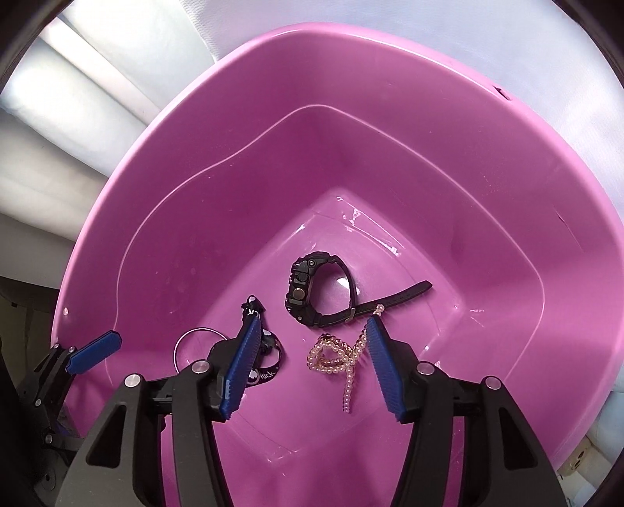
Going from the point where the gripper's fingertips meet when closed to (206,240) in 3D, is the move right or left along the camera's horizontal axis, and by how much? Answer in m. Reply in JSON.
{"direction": "left", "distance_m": 0.094}

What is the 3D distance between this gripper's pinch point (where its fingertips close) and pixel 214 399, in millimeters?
73

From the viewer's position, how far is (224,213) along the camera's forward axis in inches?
7.38

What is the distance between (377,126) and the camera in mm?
130

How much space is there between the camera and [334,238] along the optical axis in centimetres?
25.2

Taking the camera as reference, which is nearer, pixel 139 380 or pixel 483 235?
pixel 139 380

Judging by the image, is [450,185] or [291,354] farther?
[291,354]

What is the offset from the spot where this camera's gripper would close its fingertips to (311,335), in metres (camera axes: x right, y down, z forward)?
(-0.004, 0.034, 0.111)

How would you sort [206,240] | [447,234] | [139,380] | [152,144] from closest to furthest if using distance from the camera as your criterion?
[139,380]
[152,144]
[447,234]
[206,240]

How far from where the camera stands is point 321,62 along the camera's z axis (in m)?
0.106

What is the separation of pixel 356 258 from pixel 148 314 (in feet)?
0.719

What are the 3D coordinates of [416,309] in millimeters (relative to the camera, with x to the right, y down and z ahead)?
(101, 43, 220)

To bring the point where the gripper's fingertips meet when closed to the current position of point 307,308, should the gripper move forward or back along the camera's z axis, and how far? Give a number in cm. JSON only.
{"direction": "forward", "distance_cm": 8.4}

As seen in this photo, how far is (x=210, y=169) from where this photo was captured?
14.8 centimetres

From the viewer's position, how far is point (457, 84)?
0.213 ft

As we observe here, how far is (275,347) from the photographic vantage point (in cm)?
23.7

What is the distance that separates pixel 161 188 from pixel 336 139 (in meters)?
0.135

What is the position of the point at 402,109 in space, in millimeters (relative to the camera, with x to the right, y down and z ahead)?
(47, -84, 102)

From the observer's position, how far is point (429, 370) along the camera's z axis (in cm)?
7.2

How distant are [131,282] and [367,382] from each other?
0.775 feet

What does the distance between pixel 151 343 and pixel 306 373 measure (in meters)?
0.179

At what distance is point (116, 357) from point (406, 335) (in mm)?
301

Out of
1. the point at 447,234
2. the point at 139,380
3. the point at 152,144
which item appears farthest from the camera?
the point at 447,234

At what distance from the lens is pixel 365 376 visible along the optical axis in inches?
8.63

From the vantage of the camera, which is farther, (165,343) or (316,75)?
(165,343)

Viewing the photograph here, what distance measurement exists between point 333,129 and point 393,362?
163mm

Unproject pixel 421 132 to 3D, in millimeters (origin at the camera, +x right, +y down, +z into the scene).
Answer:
(58, -73, 106)
